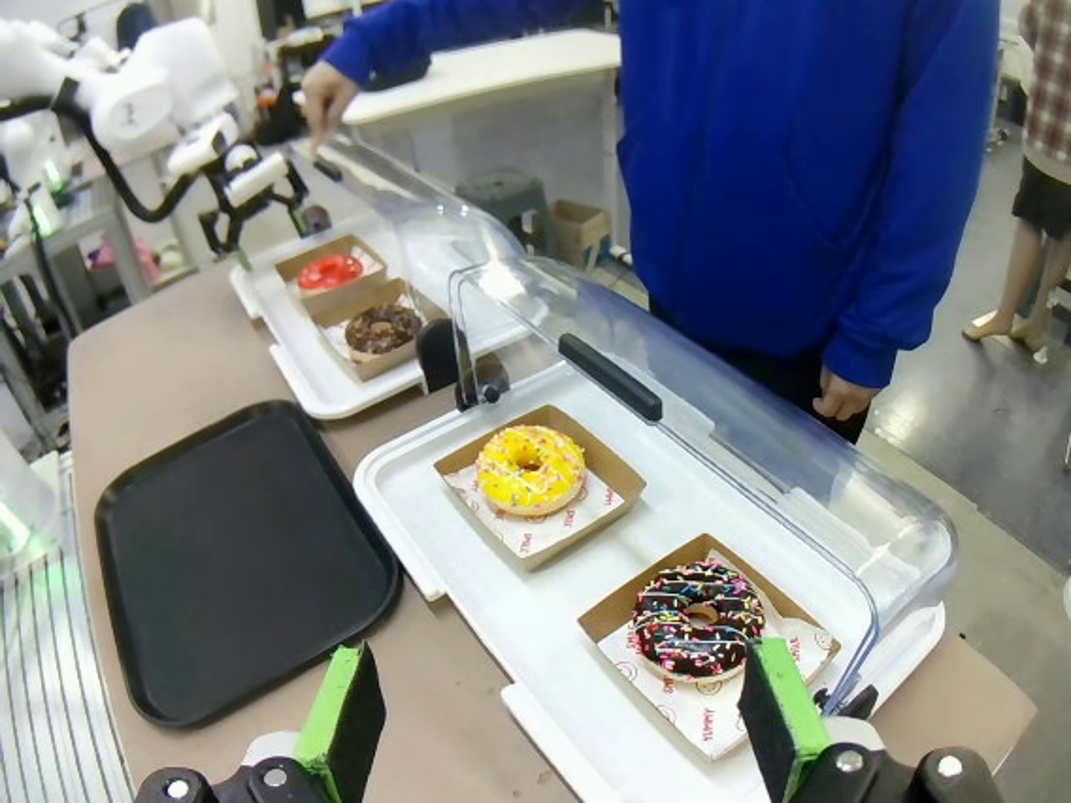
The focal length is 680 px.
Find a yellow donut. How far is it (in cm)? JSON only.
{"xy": [530, 466], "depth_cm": 59.6}
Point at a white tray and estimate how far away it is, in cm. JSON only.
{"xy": [647, 785], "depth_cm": 41.0}
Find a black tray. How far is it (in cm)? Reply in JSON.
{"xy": [246, 560], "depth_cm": 55.2}
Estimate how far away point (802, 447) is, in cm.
40.0
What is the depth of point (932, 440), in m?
1.71
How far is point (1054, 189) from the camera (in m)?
1.56
